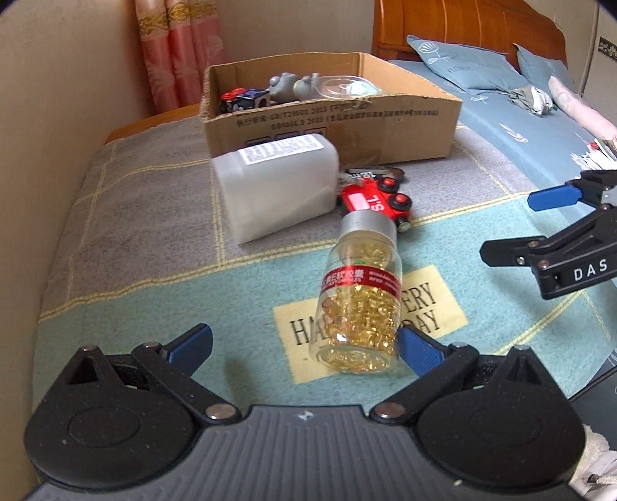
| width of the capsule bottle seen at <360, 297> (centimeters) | 4.3 |
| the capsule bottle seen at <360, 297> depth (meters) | 0.136 |
